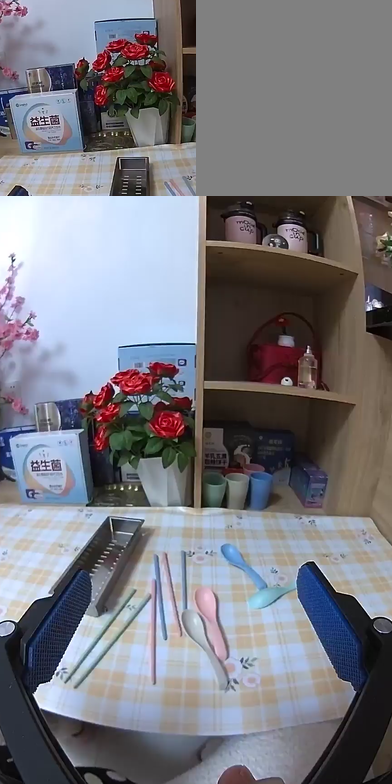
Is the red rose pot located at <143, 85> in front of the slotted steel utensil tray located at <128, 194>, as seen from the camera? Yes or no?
No

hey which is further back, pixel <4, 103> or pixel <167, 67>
I'd go with pixel <4, 103>.

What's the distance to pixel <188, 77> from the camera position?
Estimated at 96.8 centimeters.

